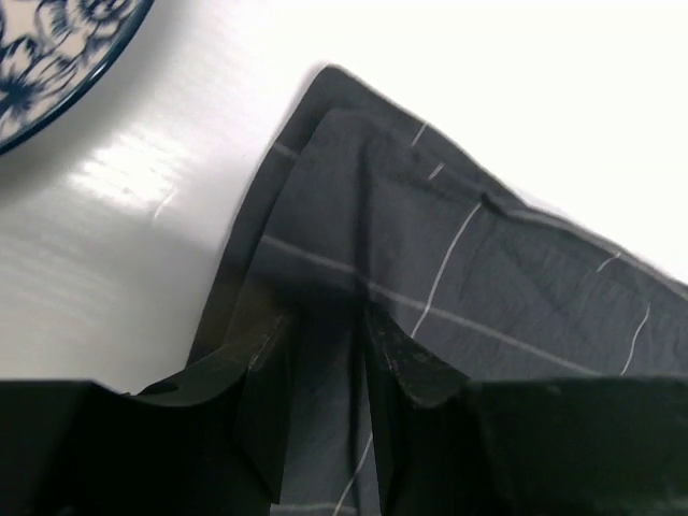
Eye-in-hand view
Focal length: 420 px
[request] What's the camera depth reading for the spot at pixel (391, 32)?
Options: 32.5 cm | 16.0 cm | 132.8 cm | 65.7 cm
[reply] 16.0 cm
[request] How far is the spot at pixel (138, 274) from the spot at pixel (294, 248)?
Options: 5.2 cm | 7.9 cm | 3.4 cm
[reply] 5.2 cm
[request] Between the spot at pixel (391, 32) and the spot at pixel (409, 269), what's the distance?
Options: 17.1 cm | 9.1 cm
[reply] 9.1 cm
[request] What's the camera's distance to the spot at pixel (430, 95)?
Options: 16.8 cm | 28.0 cm
[reply] 16.8 cm
[request] distance from camera to the spot at pixel (138, 274)?
Options: 25.0 cm | 7.5 cm | 13.7 cm
[reply] 13.7 cm
[request] which one is more distant the spot at pixel (409, 269) or the spot at pixel (32, 112)
Options: the spot at pixel (32, 112) | the spot at pixel (409, 269)
[reply] the spot at pixel (409, 269)
